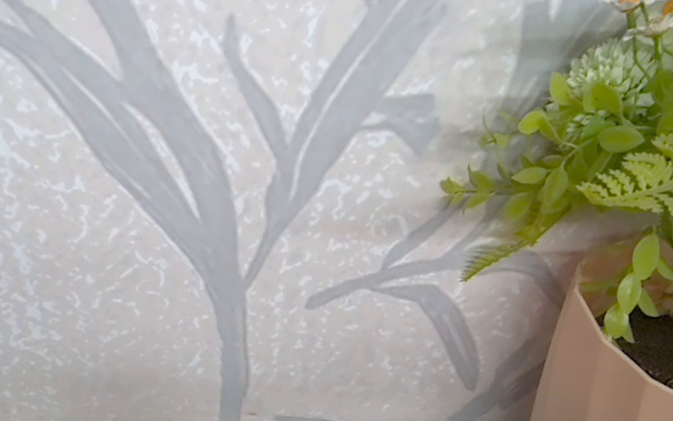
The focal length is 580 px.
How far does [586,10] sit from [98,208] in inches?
12.67

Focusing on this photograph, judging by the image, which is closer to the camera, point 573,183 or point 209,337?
point 573,183

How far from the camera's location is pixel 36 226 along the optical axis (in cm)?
40.5

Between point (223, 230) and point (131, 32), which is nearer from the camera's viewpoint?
point (131, 32)

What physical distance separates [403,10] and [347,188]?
4.28 inches

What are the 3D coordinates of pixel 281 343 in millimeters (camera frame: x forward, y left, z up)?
(495, 46, -104)

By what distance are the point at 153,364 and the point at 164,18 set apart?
0.265 meters

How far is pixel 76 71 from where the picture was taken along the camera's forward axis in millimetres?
366

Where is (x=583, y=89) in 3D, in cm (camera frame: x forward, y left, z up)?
(38.8, -12.5, 5.6)

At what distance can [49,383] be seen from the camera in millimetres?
468

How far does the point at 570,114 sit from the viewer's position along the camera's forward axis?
0.397m

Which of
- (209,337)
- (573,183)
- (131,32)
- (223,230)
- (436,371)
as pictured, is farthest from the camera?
(436,371)

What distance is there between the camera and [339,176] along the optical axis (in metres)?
0.440

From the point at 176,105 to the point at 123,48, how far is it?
4.8 cm

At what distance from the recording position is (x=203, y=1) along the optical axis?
14.52 inches

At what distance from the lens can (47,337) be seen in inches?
17.62

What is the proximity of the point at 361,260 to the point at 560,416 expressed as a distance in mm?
165

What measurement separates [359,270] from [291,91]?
0.144m

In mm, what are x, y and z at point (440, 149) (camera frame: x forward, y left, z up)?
(445, -63, 35)

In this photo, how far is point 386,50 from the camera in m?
0.407

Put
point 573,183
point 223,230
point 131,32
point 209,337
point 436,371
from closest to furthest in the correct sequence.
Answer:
point 131,32, point 573,183, point 223,230, point 209,337, point 436,371

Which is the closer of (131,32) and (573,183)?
(131,32)

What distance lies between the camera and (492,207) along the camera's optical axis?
1.558ft
